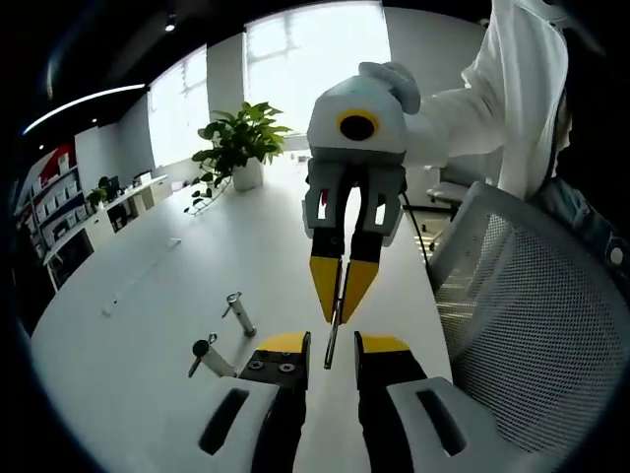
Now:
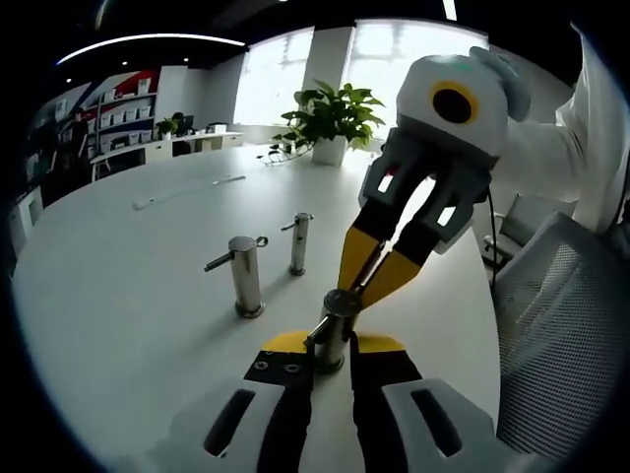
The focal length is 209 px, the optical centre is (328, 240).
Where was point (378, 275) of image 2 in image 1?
moved
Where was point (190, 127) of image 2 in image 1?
[118, 188]
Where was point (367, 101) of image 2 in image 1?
[267, 113]
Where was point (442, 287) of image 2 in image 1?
[376, 293]
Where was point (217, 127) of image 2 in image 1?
[142, 178]
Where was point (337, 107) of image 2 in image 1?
[240, 131]
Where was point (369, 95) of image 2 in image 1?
[268, 106]
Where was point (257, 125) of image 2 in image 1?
[178, 162]
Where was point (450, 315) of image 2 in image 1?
[388, 320]
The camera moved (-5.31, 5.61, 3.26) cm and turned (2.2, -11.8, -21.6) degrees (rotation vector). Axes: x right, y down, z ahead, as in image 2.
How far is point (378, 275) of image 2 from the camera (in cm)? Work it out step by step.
Same point in image 1: it moved, so can't triangulate
Depth ≈ 11.6 cm
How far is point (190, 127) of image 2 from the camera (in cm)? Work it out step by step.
Same point in image 1: (118, 188)
Lens distortion: too large to triangulate
Depth ≈ 259.0 cm
